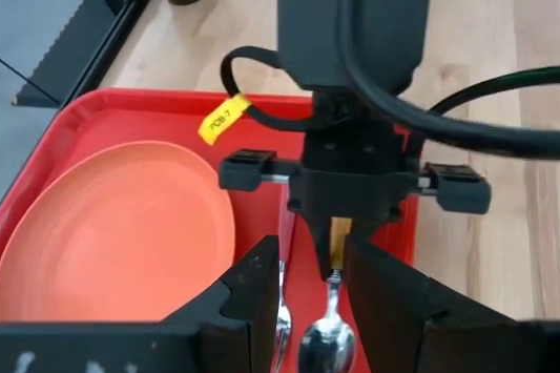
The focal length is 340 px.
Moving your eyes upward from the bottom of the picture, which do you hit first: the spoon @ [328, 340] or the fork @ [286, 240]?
The spoon
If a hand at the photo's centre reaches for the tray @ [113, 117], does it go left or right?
Left
